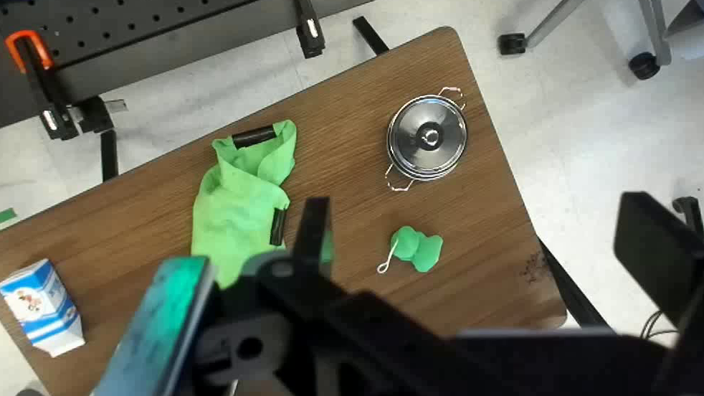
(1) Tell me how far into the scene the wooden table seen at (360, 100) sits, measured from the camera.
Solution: The depth of the wooden table seen at (360, 100) is 0.642 m.
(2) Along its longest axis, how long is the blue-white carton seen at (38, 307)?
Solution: The object referred to as the blue-white carton seen at (38, 307) is roughly 0.112 m long.
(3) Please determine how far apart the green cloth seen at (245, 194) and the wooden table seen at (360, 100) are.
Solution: Between the green cloth seen at (245, 194) and the wooden table seen at (360, 100), the distance is 0.176 m.
